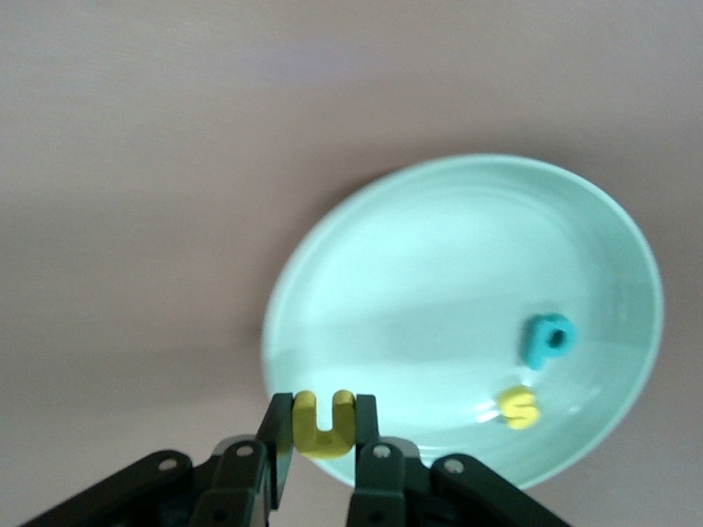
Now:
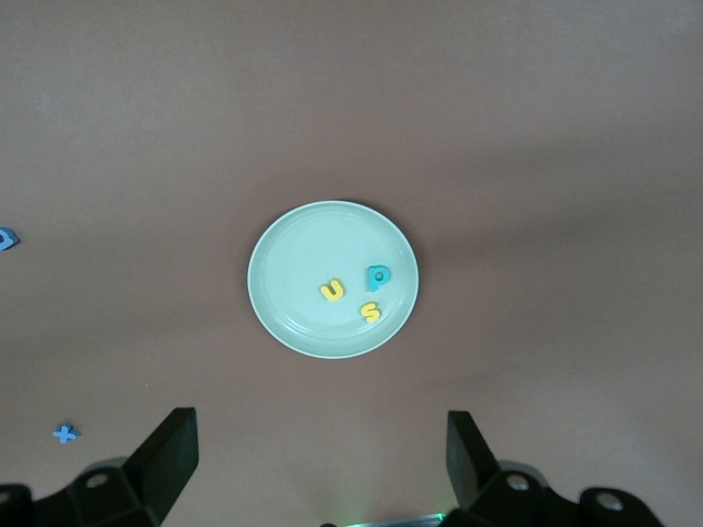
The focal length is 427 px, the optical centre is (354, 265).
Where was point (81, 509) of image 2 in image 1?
on the gripper
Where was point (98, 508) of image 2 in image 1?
on the gripper
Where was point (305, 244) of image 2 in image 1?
[409, 259]
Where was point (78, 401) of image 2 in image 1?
out of view
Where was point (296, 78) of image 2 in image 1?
out of view
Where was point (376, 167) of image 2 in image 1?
[601, 91]
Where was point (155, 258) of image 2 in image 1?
[54, 266]
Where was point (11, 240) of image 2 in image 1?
out of view
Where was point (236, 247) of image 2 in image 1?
[247, 254]
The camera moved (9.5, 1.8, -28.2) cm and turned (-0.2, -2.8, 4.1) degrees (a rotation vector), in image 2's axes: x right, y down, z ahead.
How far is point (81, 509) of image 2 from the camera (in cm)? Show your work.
Same point in image 1: it moves with the camera, so can't triangulate
Estimated depth ≈ 9.5 cm
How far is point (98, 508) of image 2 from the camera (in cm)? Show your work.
Same point in image 1: it moves with the camera, so can't triangulate
Estimated depth ≈ 9.5 cm
